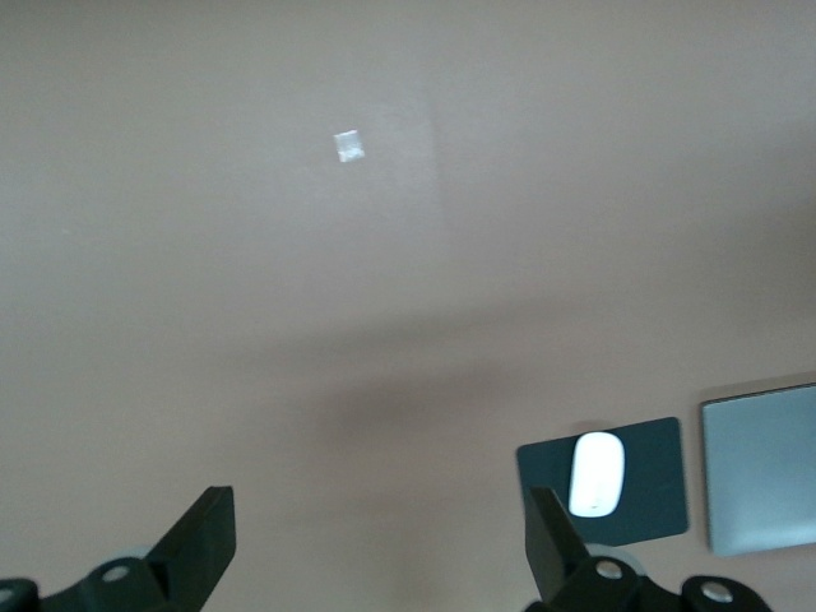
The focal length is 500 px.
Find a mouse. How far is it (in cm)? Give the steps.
Pixel: (596, 472)
Edges: (571, 472), (623, 478)
Size in pixels = sqrt((623 - 571)**2 + (478 - 472)**2) = 52 px
Real size ~ 6.4 cm
Distance from the camera = focal length * real size / size in pixels = 500 * 6.4 / 52 = 61.5 cm
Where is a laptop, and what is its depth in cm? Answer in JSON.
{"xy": [764, 464], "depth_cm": 61.3}
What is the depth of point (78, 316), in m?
0.56
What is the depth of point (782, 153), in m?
0.55
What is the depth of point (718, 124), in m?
0.54
